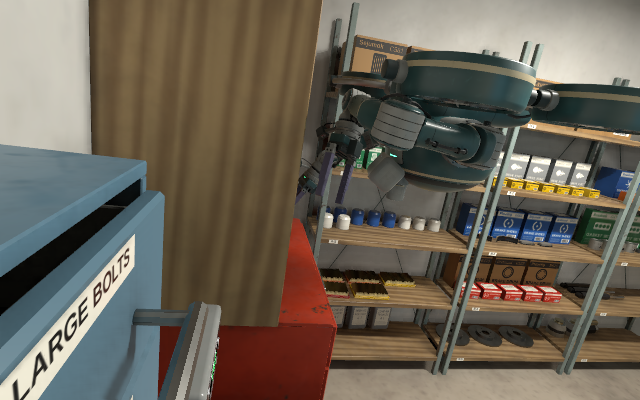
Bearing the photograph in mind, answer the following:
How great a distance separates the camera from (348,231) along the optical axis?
6.728 ft

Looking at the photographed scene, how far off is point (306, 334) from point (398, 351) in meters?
1.607

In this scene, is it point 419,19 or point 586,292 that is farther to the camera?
point 586,292

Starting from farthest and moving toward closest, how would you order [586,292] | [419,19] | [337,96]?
[586,292]
[419,19]
[337,96]

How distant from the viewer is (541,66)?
7.246ft

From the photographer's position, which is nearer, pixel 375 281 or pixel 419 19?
pixel 419 19

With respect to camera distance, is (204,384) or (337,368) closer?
(204,384)

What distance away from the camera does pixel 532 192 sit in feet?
6.758

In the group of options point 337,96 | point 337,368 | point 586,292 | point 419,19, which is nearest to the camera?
point 337,96

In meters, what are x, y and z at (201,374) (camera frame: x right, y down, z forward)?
(-0.137, 0.202, 0.404)

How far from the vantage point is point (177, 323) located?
19.2 centimetres

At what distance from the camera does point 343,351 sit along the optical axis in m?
2.177

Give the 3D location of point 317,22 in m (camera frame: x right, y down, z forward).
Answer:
(-0.005, -0.337, 0.664)

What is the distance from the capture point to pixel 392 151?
36.06 inches

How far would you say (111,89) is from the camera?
639mm

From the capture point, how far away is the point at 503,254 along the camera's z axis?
2.113 m

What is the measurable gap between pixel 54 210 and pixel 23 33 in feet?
1.528

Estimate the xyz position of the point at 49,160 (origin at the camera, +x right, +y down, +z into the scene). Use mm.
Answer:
(-157, -23, 202)

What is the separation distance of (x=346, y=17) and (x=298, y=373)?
1.800 m

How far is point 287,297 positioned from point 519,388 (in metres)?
2.159

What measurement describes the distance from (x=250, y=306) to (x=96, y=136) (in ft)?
1.561

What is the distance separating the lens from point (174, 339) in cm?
82.8

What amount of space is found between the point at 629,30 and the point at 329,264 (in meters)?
2.453
